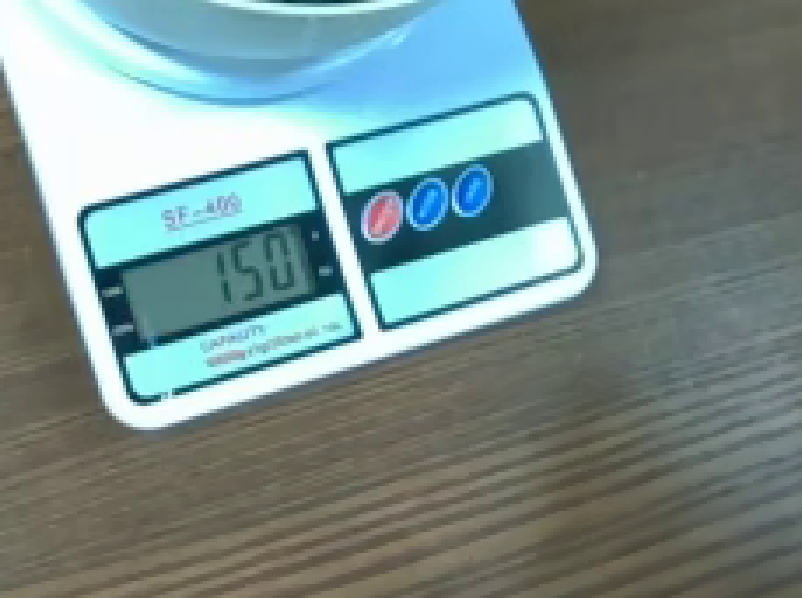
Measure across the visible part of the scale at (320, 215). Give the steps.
Actual span ~ 15.0 cm
Edges: (30, 155), (516, 10)
Apparent span = sqrt((516 - 30)**2 + (155 - 10)**2) = 507 px
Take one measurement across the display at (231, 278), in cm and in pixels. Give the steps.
Actual span ~ 5.2 cm
Edges: (130, 309), (308, 256)
Apparent span = sqrt((308 - 130)**2 + (309 - 256)**2) = 186 px
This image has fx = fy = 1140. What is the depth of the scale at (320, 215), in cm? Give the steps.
Distance from the camera = focal length * actual span / apparent span = 1140 * 15.0 / 507 = 33.7 cm
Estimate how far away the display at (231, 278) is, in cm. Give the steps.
Distance from the camera = focal length * actual span / apparent span = 1140 * 5.2 / 186 = 31.9 cm
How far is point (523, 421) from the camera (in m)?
0.340
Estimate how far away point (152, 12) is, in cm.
25.1
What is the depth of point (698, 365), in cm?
35.4
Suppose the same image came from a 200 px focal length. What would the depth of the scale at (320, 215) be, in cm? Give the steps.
Distance from the camera = focal length * actual span / apparent span = 200 * 15.0 / 507 = 5.9 cm
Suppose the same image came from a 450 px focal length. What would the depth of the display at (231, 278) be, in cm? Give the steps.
Distance from the camera = focal length * actual span / apparent span = 450 * 5.2 / 186 = 12.6 cm
